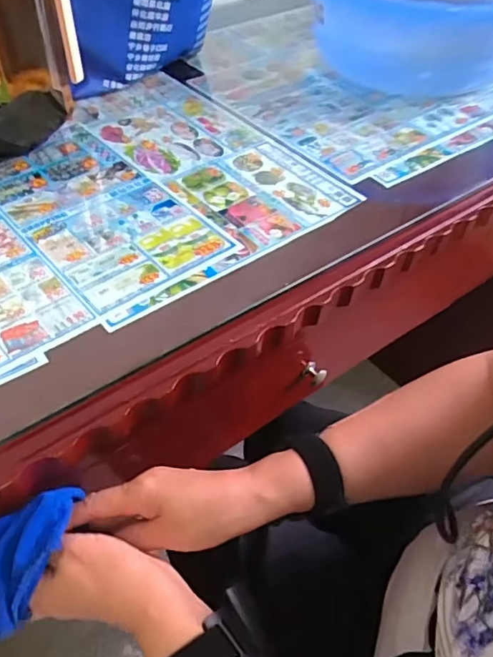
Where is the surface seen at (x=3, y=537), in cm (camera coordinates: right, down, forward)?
(-16.4, 14.1, 34.4)

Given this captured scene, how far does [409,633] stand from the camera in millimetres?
370

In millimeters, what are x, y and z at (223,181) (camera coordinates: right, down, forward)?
(-25, -148, 556)

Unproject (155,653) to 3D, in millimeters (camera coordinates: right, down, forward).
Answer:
(-54, 191, 302)

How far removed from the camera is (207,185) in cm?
55.2

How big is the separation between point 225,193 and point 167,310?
0.561 feet

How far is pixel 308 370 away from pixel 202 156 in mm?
256

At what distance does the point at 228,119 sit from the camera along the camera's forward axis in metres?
0.643

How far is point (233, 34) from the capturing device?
804 millimetres

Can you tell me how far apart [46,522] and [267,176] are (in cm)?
39.3

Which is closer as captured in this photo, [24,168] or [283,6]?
[24,168]

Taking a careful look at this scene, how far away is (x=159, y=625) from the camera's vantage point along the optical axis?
30.6cm

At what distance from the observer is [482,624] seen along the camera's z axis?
0.799 feet

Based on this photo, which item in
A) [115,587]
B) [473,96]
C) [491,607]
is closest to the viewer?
[491,607]

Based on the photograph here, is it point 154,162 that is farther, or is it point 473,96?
point 473,96

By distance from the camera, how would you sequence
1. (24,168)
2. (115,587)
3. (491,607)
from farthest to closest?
(24,168)
(115,587)
(491,607)

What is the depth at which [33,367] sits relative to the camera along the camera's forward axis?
1.258 feet

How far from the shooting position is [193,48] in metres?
0.733

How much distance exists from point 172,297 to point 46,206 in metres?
0.179

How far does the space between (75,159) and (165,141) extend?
0.101 metres

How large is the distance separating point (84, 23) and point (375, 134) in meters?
0.347

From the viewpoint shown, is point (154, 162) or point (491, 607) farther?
point (154, 162)

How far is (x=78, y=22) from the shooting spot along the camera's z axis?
23.59 inches
